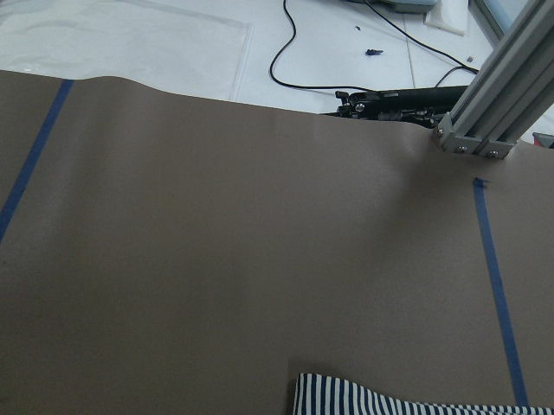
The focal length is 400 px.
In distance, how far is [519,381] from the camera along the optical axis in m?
0.30

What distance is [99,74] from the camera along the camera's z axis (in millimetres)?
533

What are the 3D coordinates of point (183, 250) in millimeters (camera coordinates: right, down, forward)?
(-74, 32, 315)

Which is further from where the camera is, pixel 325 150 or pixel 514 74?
pixel 325 150

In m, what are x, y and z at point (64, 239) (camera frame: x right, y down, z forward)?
(-0.163, 0.022, 0.308)

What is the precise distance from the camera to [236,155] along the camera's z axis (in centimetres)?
36.9

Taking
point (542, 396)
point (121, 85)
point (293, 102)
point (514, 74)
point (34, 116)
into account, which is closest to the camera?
point (542, 396)

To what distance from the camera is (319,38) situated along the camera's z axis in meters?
0.64

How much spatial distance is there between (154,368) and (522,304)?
11.39 inches

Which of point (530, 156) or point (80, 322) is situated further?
point (530, 156)

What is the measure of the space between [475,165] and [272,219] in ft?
0.70

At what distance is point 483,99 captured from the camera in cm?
34.4

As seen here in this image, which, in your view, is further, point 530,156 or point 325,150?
point 530,156

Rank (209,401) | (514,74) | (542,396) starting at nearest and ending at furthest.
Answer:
(209,401) → (542,396) → (514,74)

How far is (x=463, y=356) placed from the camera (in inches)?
11.81

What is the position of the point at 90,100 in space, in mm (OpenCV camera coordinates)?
(-176, -103, 379)

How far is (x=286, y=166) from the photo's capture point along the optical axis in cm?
36.9

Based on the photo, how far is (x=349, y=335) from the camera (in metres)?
0.30

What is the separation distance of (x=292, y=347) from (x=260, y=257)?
0.07 m

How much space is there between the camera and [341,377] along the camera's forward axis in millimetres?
282

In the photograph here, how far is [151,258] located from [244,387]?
0.383 feet

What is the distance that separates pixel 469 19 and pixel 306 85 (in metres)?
0.38

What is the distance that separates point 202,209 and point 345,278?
0.428ft
